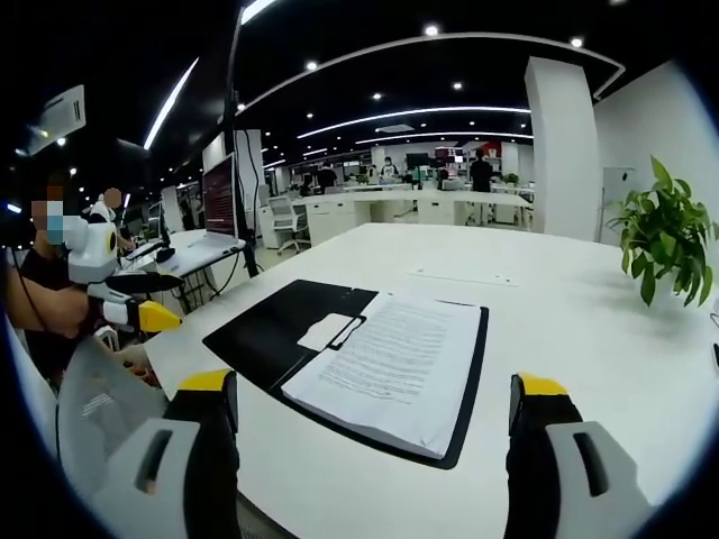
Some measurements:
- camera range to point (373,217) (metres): 3.3
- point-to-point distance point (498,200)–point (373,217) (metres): 1.7
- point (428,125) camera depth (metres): 5.4
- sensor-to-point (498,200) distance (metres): 2.2
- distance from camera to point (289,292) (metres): 0.6
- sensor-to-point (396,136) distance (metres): 5.5
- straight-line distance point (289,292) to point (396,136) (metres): 6.3
